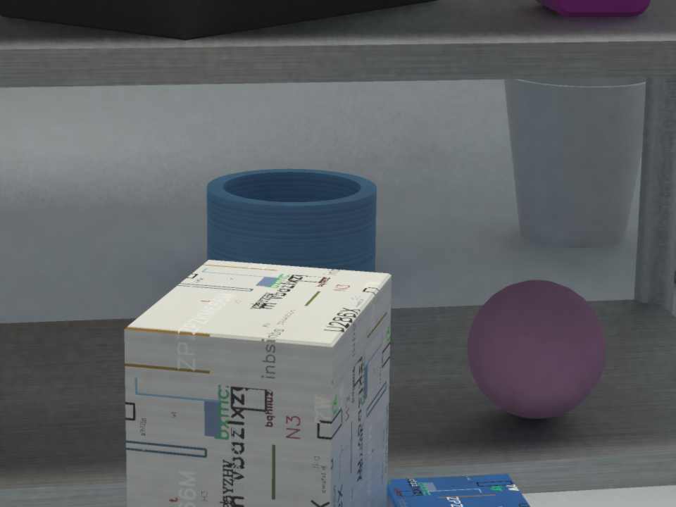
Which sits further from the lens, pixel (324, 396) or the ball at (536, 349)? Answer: the ball at (536, 349)
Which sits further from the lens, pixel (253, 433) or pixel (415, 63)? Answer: pixel (415, 63)
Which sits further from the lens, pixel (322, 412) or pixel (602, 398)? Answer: pixel (602, 398)
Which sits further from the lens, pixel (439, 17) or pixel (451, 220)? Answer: pixel (451, 220)
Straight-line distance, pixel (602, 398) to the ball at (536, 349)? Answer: 2.8 inches
